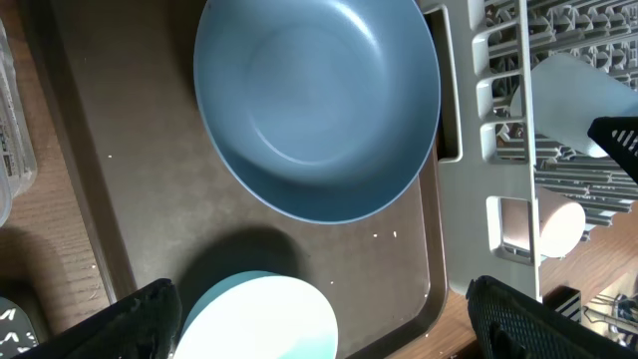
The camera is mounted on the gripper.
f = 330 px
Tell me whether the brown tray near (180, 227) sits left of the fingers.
yes
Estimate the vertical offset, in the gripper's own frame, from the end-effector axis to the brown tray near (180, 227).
down: 6.2cm
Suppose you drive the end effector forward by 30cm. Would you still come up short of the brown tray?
no
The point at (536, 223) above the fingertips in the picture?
yes
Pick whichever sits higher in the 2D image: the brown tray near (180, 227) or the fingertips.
the brown tray near (180, 227)
